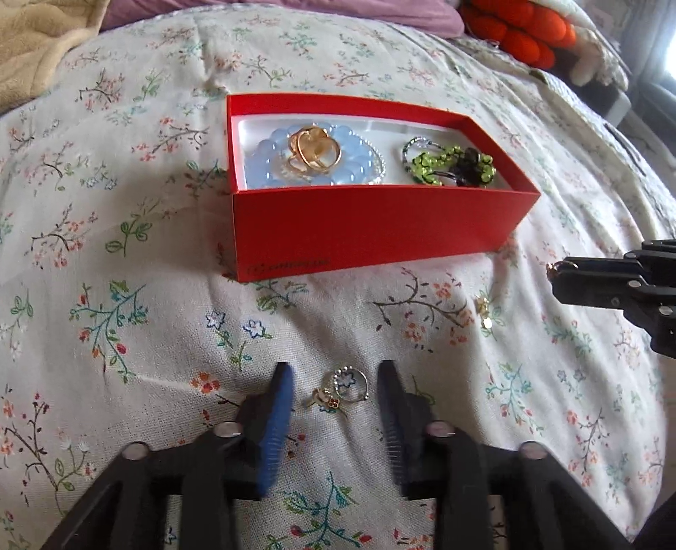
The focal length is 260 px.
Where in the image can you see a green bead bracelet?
(448,164)

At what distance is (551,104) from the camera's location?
406 millimetres

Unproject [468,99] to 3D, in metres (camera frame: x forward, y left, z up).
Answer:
(0.344, -0.179, 0.254)

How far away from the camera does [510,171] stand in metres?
0.179

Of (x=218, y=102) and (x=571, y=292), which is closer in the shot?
(x=571, y=292)

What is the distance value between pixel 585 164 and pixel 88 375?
0.626 meters

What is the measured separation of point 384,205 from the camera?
131 millimetres

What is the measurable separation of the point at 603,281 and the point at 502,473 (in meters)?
0.119

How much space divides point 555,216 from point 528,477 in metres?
0.295

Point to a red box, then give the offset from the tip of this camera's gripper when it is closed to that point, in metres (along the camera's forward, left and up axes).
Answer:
[371,224], offset (0.010, -0.016, 0.062)

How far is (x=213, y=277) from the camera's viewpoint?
0.144 m

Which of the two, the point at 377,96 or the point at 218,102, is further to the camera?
the point at 377,96

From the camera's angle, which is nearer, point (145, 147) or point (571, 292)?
point (571, 292)

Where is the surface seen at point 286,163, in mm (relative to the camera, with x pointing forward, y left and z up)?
(145, 26, 60)

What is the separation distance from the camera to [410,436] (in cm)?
7.9

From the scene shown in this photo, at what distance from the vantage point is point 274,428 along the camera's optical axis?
3.32 inches

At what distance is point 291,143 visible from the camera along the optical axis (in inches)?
5.79

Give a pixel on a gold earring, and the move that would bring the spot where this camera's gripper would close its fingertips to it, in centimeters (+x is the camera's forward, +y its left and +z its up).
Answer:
[483,308], offset (4.6, -9.0, 2.0)

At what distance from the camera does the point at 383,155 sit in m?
0.187

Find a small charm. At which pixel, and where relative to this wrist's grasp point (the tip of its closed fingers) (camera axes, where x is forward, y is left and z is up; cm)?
(344, 387), offset (0.4, -0.3, -1.2)

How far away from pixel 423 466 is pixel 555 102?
0.644 m

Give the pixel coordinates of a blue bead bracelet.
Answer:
(350,148)
